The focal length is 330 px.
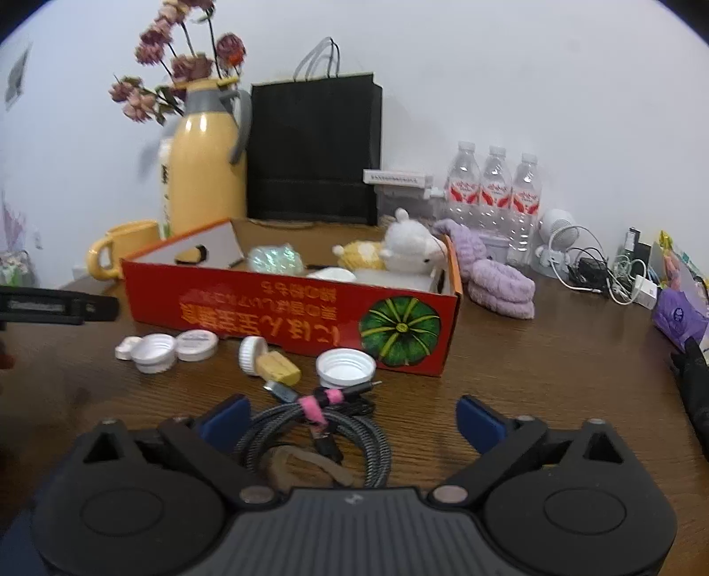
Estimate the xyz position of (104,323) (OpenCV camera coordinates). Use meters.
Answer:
(-0.287, 0.004, 0.298)

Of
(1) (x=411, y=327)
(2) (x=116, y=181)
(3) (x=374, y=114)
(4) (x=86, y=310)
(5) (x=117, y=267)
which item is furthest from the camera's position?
(2) (x=116, y=181)

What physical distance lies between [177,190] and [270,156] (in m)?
0.195

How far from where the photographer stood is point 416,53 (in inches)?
19.36

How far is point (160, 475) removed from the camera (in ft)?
0.178

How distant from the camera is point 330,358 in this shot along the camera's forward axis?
242 millimetres

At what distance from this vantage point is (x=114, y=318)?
0.196 m

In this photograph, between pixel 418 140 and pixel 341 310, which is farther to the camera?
pixel 418 140

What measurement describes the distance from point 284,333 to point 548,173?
0.607m

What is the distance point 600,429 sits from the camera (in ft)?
0.238

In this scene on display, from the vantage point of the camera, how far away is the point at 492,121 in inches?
20.53

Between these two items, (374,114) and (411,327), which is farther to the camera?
(374,114)

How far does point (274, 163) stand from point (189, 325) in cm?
40.8

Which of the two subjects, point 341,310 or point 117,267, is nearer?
point 341,310

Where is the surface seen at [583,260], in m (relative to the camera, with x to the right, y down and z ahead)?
(0.458, -0.119, 0.540)

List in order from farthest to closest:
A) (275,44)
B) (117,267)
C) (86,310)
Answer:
(275,44), (117,267), (86,310)

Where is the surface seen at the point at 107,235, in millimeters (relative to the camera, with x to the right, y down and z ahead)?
(-390, -134, 398)

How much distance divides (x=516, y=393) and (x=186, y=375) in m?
0.264

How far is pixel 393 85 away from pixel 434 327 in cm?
56.3

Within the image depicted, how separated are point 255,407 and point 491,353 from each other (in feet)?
0.701

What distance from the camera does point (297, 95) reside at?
1.634ft

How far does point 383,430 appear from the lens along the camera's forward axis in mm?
202

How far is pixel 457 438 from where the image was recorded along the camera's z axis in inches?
7.71
